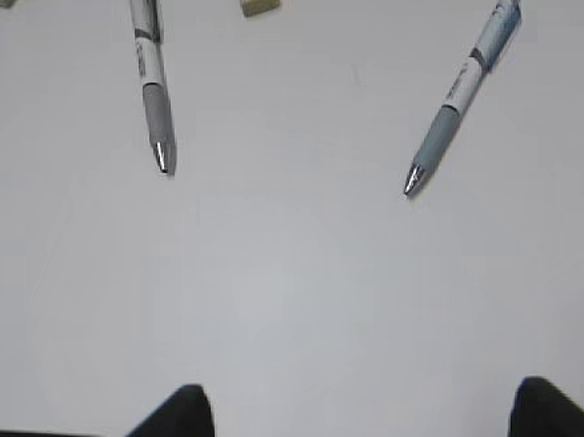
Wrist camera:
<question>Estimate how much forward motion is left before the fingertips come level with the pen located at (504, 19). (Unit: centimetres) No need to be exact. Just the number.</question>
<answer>30</answer>
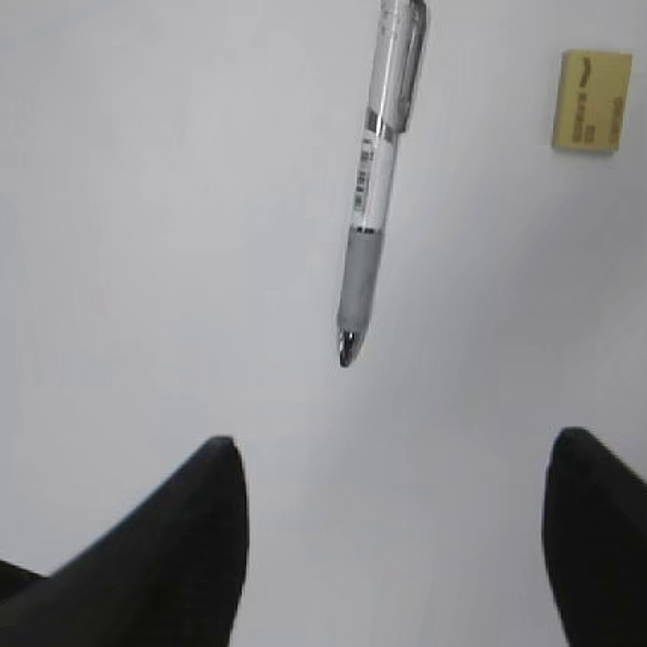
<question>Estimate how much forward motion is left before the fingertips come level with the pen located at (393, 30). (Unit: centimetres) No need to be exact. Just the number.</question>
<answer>15</answer>
